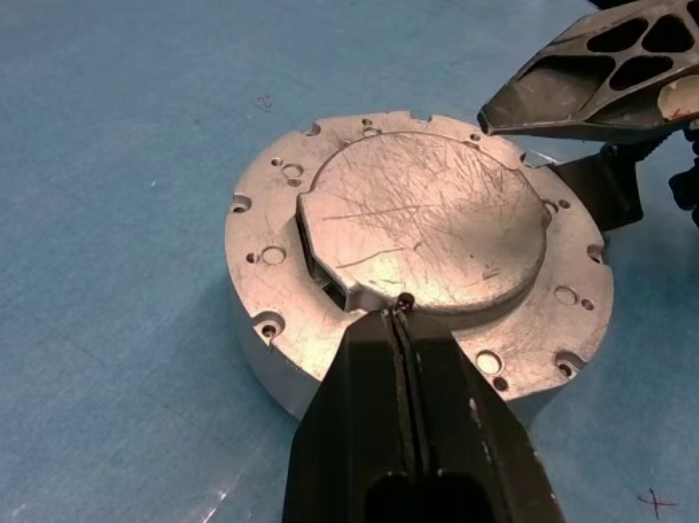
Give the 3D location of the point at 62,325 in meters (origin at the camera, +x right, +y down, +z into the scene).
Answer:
(-0.075, 0.017, 0.136)

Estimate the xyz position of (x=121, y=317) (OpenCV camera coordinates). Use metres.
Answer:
(-0.061, 0.015, 0.140)

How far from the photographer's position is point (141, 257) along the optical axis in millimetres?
154

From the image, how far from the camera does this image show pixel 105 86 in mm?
207

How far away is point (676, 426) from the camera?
0.467 ft

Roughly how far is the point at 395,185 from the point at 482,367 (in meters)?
0.05

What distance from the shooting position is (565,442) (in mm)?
136

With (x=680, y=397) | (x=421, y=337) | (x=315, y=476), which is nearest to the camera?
(x=315, y=476)

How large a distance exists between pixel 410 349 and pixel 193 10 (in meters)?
0.24

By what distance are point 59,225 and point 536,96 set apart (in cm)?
14.0

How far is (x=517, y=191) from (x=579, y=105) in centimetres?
2.3

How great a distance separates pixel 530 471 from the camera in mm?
61

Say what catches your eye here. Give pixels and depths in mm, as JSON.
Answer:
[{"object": "lid", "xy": [422, 220], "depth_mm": 117}]

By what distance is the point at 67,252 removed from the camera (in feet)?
0.50

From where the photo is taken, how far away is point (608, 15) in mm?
114

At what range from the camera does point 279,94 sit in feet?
0.72

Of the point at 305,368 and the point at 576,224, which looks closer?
the point at 305,368
